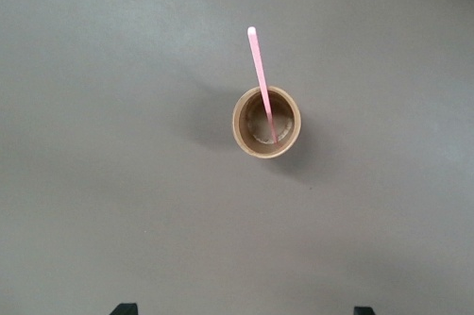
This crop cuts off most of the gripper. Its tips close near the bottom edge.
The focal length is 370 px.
the tan cup @ (259,130) depth (from camera) = 541 mm.
